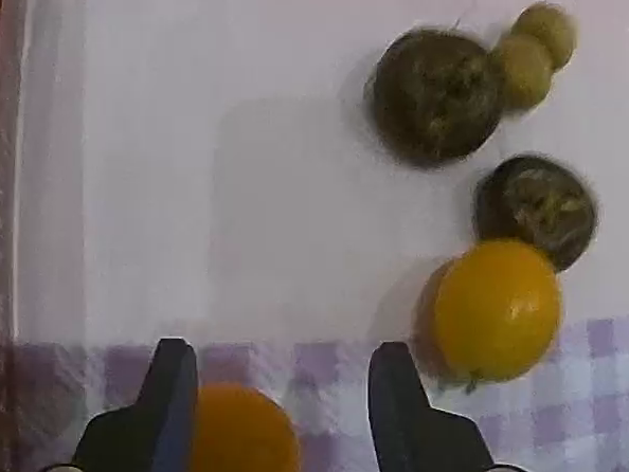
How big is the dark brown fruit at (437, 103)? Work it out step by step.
Physical span ~ 4.1 cm
Edge pixels: (437, 30), (437, 163)
Apparent span = 163 - 30 = 133 px
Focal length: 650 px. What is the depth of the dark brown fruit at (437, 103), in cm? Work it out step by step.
Distance = focal length * physical span / apparent span = 650 * 4.1 / 133 = 20.0 cm
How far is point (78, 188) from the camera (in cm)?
17.5
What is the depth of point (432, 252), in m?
0.193
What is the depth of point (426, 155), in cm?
19.3
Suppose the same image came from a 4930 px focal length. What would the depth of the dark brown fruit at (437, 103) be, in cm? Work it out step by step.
Distance = focal length * physical span / apparent span = 4930 * 4.1 / 133 = 152.0 cm
